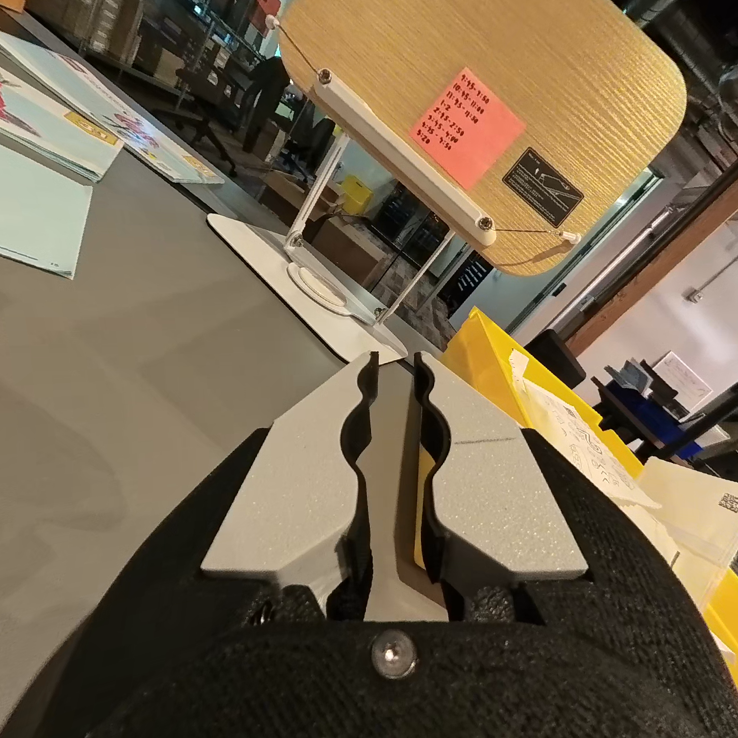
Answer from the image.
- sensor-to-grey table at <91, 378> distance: 18cm.
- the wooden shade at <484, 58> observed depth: 36cm.
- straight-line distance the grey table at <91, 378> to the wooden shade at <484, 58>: 41cm.
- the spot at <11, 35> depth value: 43cm.
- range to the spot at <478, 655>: 5cm.
